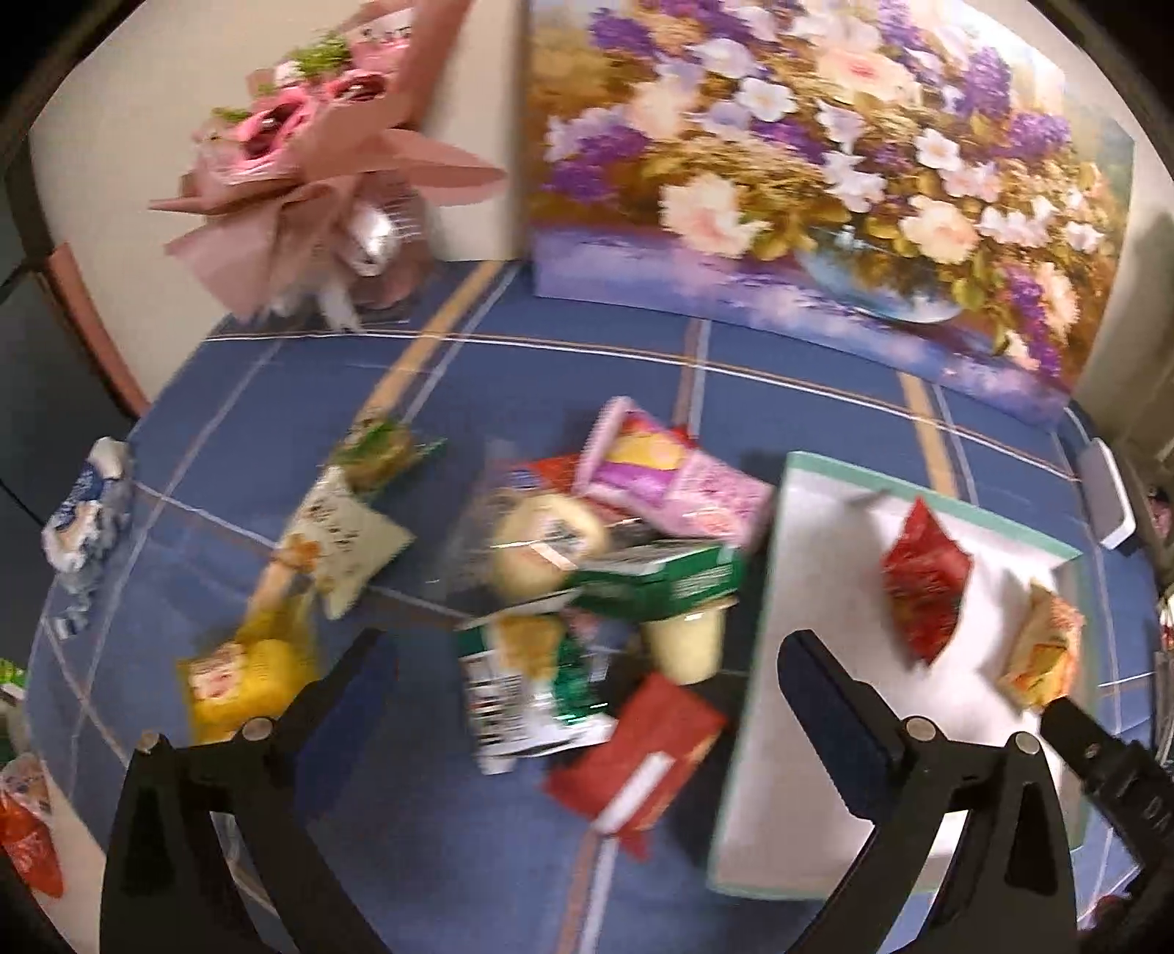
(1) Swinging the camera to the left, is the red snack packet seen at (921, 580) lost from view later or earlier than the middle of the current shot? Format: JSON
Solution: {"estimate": "earlier"}
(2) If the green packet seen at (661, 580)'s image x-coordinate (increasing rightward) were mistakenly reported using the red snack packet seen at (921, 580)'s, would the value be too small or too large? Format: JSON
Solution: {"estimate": "too large"}
